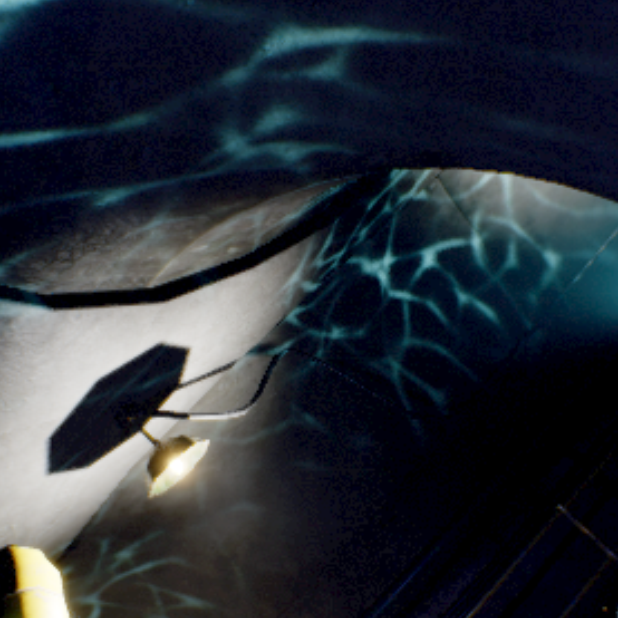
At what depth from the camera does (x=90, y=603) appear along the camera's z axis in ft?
20.9

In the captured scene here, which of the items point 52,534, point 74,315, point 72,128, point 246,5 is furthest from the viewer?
point 52,534

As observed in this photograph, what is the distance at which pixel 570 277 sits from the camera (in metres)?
7.22

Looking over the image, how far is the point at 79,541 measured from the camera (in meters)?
5.66

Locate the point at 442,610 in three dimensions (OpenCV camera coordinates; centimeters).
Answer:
(124, 281, 634)

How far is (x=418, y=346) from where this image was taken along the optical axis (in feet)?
22.4

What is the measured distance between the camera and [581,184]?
2373 millimetres

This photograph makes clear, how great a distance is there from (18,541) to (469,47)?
410 centimetres

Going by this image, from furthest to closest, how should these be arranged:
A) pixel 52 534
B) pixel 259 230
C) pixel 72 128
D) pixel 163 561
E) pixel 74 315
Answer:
pixel 163 561, pixel 52 534, pixel 259 230, pixel 74 315, pixel 72 128

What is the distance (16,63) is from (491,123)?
4.36 ft

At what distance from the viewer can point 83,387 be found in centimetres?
375

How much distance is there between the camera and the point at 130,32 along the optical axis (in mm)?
1926

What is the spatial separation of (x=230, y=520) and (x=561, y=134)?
16.7 ft

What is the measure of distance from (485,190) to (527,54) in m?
4.96

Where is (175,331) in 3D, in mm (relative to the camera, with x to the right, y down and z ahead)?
(-767, 151, 4144)

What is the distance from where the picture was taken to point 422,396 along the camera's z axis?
270 inches

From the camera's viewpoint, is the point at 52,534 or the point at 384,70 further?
the point at 52,534

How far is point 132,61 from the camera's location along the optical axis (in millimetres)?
2025

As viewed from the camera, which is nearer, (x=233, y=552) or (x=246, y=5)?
(x=246, y=5)

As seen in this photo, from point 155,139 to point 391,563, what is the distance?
5.20 m

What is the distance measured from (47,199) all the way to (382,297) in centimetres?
427

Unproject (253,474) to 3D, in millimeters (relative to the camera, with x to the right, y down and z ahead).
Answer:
(-490, 1490, 6227)
